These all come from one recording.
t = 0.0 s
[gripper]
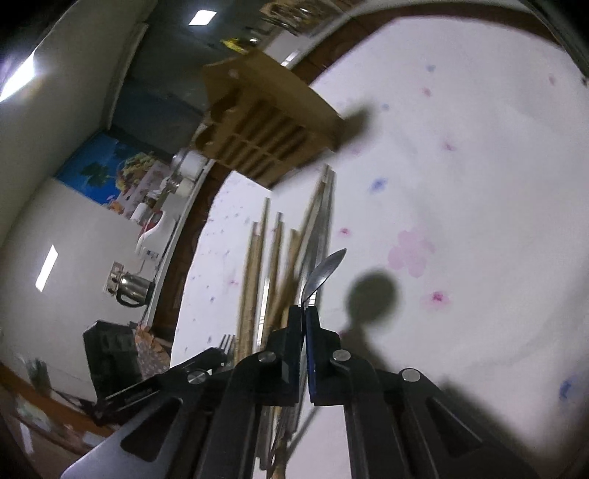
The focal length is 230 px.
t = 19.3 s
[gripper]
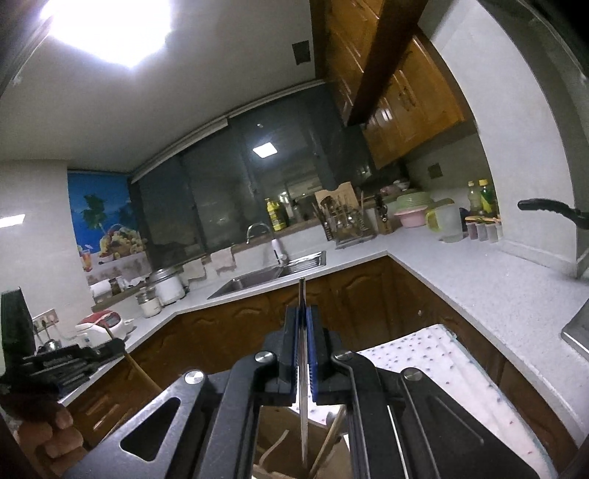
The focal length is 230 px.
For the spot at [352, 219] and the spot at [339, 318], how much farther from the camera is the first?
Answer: 22.6 cm.
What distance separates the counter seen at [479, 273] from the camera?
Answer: 51.6 cm.
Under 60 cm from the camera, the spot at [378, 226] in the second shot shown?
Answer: No.
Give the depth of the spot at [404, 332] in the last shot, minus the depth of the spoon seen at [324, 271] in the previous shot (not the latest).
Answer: 108.4 cm.
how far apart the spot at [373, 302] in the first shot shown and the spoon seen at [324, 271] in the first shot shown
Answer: 3.5 cm.
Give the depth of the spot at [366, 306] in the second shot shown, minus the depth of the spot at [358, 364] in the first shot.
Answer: 115.7 cm.
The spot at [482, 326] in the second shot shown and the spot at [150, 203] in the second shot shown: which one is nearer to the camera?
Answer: The spot at [482, 326] in the second shot shown.
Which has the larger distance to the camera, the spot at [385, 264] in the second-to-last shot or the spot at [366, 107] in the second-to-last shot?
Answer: The spot at [366, 107] in the second-to-last shot.
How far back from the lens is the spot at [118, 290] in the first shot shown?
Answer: 96.1 cm.
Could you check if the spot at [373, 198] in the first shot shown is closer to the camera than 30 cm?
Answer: Yes.
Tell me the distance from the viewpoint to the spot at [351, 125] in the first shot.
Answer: 22.2 cm.
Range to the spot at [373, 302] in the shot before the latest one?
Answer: 12.4 cm.
